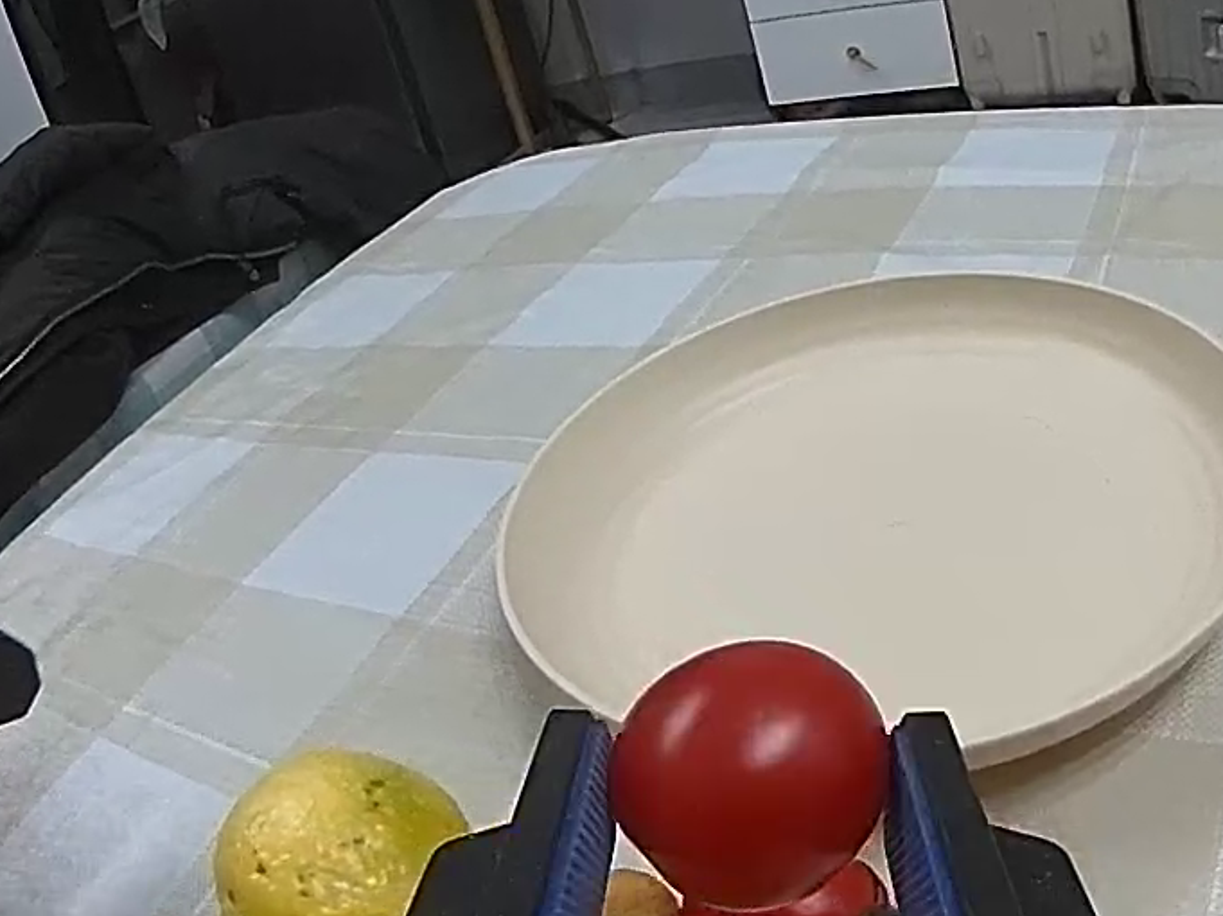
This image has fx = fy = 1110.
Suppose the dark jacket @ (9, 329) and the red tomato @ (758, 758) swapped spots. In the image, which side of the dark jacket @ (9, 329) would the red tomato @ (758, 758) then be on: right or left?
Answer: left
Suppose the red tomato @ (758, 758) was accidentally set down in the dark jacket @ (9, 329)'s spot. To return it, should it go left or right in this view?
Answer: right
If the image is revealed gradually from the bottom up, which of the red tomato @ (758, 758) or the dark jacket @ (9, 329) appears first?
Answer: the red tomato
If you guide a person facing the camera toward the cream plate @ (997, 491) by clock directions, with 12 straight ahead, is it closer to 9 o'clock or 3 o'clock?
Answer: 9 o'clock
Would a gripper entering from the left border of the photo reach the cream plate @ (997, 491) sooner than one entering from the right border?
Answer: no
